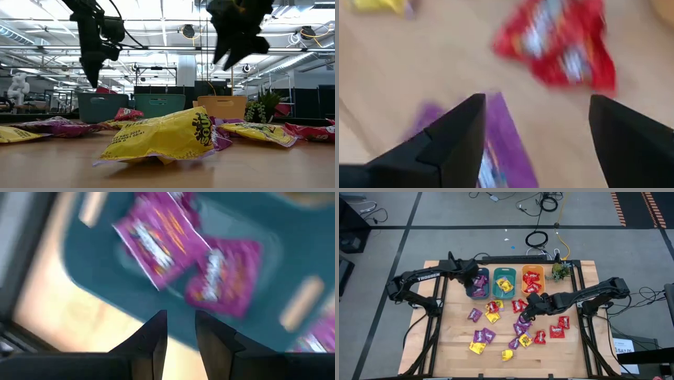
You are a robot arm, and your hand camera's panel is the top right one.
how far forward must the claw go to be level with the red packet seen at (558, 36)
(A) 11.9 centimetres
(B) 19.6 centimetres
(A) 11.9 centimetres
I need to point straight at the purple packet seen at (491, 165). How much left/right, how much up/down?
(A) 2.4 centimetres to the right / 10.2 centimetres down
(B) 2.4 centimetres to the left / 10.2 centimetres up
(C) 2.4 centimetres to the left / 10.2 centimetres down
(D) 2.4 centimetres to the right / 10.2 centimetres up
(C) 2.4 centimetres to the left / 10.2 centimetres down
how far sideways is the red packet seen at (558, 36) from the tool tip
(A) 2.6 centimetres to the left
(B) 2.6 centimetres to the right
(B) 2.6 centimetres to the right
Along the direction of approach, how far does the purple packet seen at (491, 165) lie ahead of the tips?
(A) 8.3 centimetres
(B) 17.5 centimetres
(A) 8.3 centimetres
